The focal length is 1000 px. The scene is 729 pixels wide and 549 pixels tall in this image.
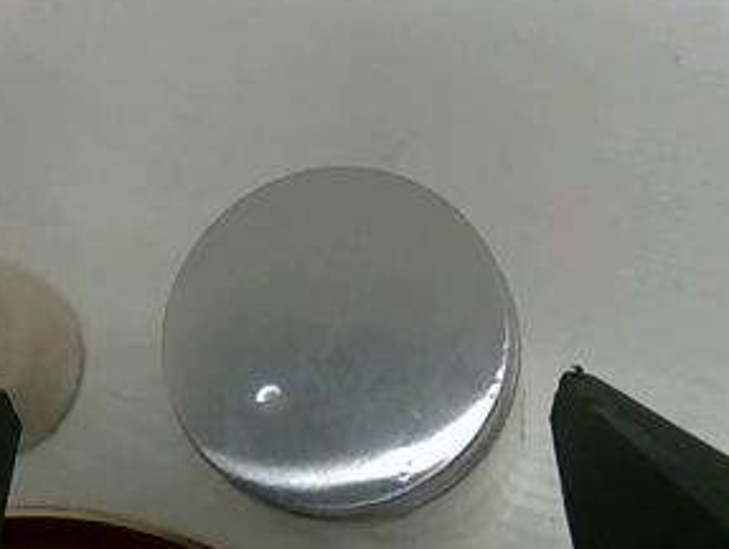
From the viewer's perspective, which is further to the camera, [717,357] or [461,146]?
[461,146]

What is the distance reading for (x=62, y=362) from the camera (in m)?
0.31

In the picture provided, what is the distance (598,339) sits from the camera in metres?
0.30

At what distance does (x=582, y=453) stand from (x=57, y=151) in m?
0.26

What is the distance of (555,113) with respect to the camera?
1.062 feet

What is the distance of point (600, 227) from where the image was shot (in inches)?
12.25

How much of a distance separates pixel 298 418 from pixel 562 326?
0.16 metres

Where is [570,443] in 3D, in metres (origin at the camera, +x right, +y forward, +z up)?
(0.029, 0.142, -0.024)

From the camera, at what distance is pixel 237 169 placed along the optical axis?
33.5 centimetres

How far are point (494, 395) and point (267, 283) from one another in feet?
0.13

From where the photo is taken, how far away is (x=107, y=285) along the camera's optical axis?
0.33 m

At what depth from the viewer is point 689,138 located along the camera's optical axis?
31.5cm

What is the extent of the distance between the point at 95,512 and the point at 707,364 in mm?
182

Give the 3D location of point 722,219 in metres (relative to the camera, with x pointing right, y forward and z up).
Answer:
(0.108, 0.306, 0.016)

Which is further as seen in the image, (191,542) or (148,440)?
(148,440)

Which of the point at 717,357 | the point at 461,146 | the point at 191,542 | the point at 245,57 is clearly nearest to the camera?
the point at 191,542

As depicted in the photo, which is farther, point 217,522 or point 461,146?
point 461,146

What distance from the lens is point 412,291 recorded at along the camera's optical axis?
6.29 inches

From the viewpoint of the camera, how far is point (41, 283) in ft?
1.05

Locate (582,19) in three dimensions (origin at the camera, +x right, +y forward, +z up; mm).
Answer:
(71, 331, 84)

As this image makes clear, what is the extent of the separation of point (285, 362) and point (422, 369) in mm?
22

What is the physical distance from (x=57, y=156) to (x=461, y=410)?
237 millimetres

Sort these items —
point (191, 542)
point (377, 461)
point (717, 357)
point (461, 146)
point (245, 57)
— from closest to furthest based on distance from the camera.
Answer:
point (377, 461)
point (191, 542)
point (717, 357)
point (461, 146)
point (245, 57)
